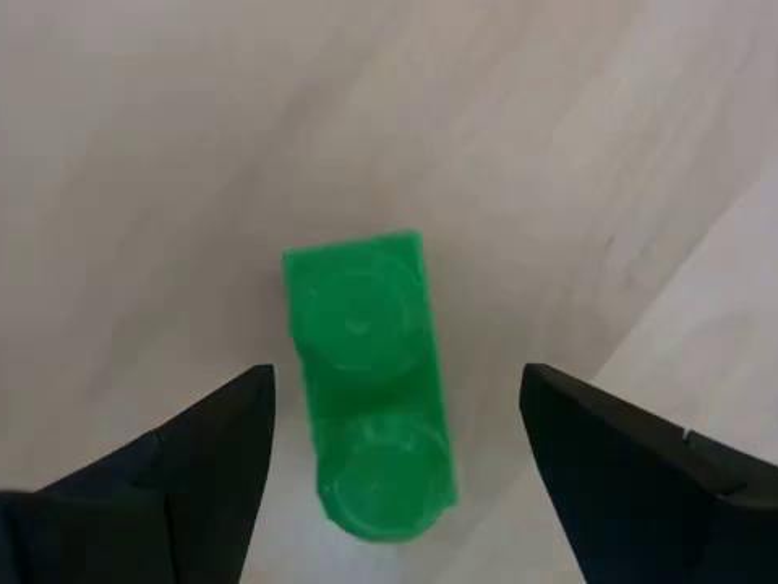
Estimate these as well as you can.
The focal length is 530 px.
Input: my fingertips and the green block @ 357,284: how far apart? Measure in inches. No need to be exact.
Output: About 1 in straight-line.
